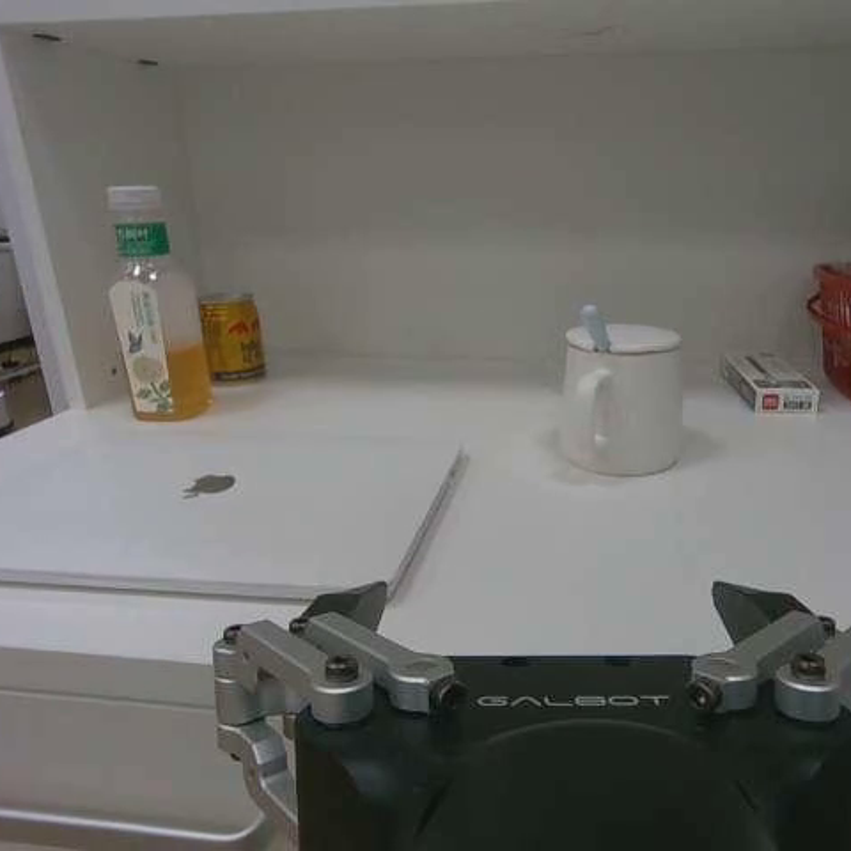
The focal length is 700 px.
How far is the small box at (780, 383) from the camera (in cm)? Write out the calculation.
Real span ≈ 8.0 cm
Opposite edges: (729, 383), (812, 383)
Apparent span = 812 - 729 = 83 px
Depth = focal length · real span / apparent span = 700 · 8.0 / 83 = 67.5 cm
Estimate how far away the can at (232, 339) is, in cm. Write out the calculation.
Real span ≈ 8.9 cm
Opposite edges: (227, 293), (237, 379)
Apparent span = √((237 - 227)² + (379 - 293)²) = 87 px
Depth = focal length · real span / apparent span = 700 · 8.9 / 87 = 71.6 cm
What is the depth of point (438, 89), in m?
0.74
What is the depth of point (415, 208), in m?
0.79
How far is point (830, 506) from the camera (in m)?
0.46
